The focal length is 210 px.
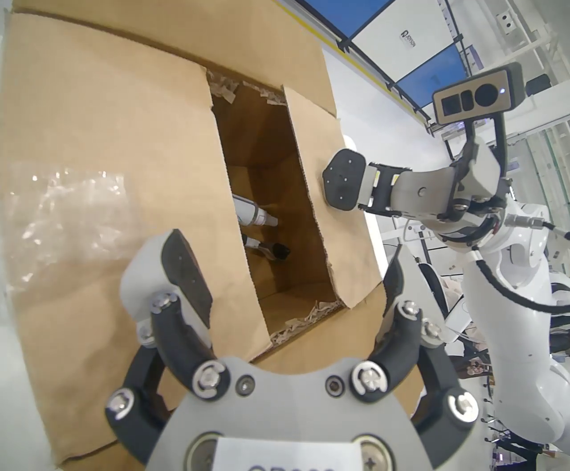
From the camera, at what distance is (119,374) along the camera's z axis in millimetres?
95

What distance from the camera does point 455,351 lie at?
2.22 m

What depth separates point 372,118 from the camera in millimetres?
2721

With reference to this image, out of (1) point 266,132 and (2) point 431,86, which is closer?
(1) point 266,132

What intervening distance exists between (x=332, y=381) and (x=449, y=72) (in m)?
5.08

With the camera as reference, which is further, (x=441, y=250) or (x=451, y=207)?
(x=441, y=250)

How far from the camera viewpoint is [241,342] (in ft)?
0.45

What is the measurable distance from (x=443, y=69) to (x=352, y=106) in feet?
7.70

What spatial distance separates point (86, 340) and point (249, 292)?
0.09m

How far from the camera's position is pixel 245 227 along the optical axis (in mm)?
332

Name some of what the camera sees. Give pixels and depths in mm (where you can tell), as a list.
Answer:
- white tube (255, 215): 311 mm
- clear film (67, 215)

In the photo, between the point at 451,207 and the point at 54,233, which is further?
the point at 451,207

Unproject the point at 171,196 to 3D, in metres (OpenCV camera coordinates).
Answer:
(-0.071, -0.024, 0.126)

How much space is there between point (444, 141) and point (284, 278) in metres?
7.22

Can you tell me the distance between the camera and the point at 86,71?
0.352 ft

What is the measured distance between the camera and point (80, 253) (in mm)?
95

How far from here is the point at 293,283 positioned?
367mm

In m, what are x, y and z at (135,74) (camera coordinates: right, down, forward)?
(-0.097, -0.102, 0.126)
